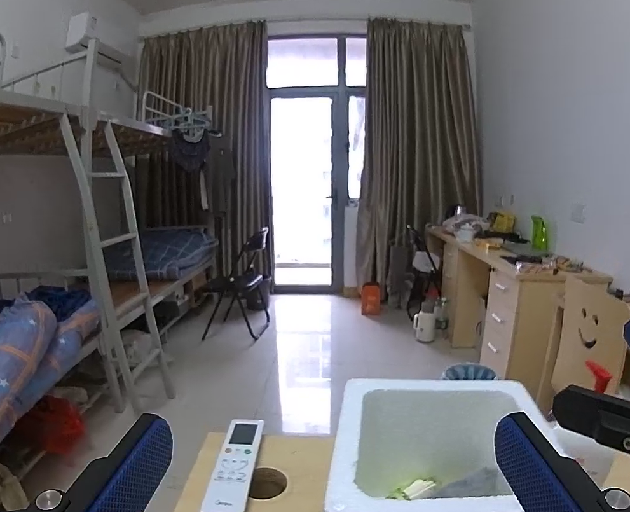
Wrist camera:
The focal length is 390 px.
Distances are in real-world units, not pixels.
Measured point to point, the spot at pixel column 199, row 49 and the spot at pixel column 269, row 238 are 2.06 m apart.
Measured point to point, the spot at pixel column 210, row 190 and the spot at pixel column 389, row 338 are 1.91 m apart.
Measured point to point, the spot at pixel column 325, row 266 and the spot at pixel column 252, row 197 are 1.00 m apart.
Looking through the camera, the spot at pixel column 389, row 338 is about 2.75 m away.
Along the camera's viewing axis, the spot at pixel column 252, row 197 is 3.63 m out.
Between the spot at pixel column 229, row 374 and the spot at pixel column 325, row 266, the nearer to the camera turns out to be the spot at pixel column 229, row 374.
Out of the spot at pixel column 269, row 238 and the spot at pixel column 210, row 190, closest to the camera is the spot at pixel column 210, row 190.
